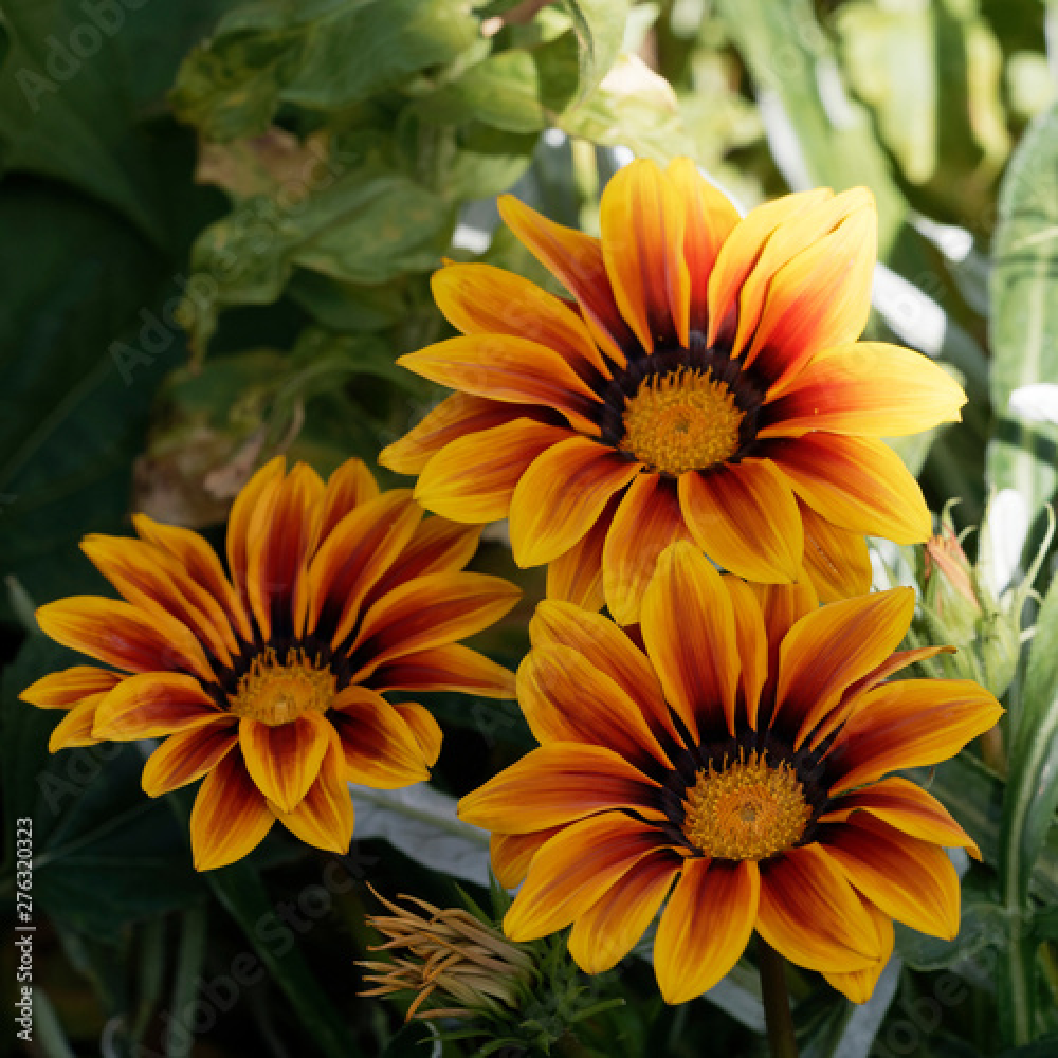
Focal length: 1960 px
farther from camera: the green leaf at (316, 240) or the flower petal at (508, 375)? Answer in JSON. Answer: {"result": "green leaf"}
Estimate the distance from the camera to the flower center disc at (682, 422). Use millimeters. Answer in JSON. Answer: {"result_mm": 268}
In this image, is the point at (563, 155) over 700 mm away from the camera? Answer in JSON. Answer: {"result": false}
Is the point at (280, 650) at a shallower depth than the yellow pollen center at (745, 809)? Answer in JSON. Answer: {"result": false}
